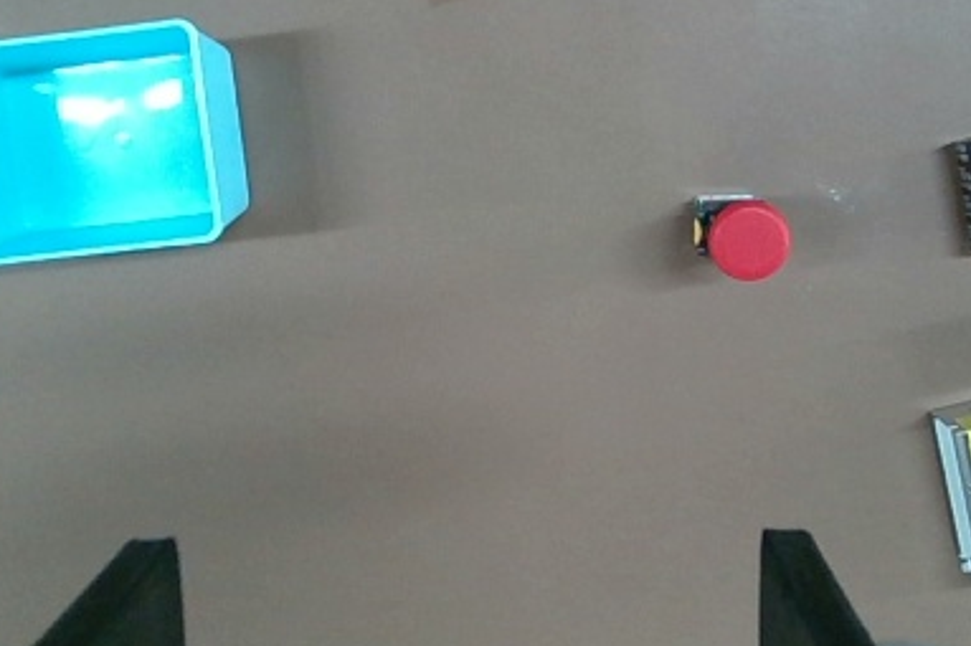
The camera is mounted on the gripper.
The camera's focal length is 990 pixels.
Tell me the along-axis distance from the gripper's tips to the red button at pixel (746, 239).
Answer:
Approx. 12.2 inches
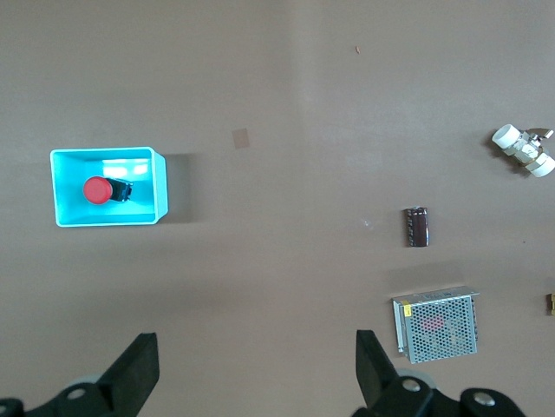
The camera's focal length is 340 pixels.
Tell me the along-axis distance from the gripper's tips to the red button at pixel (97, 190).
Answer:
Approx. 11.9 inches
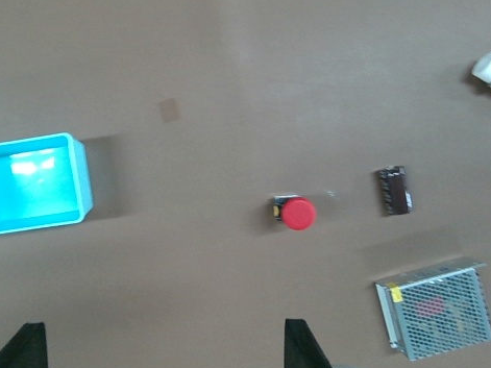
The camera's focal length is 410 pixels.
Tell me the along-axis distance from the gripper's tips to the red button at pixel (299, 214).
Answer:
Approx. 12.2 inches
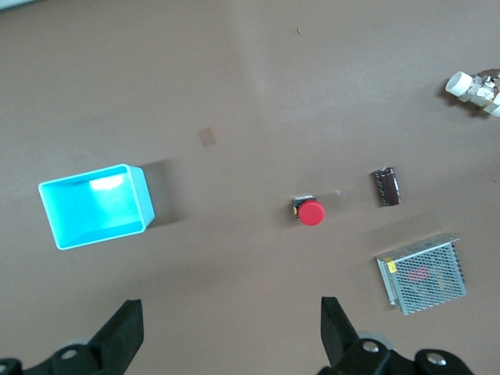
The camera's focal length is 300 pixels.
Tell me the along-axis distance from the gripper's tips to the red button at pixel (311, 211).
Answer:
Approx. 11.5 inches
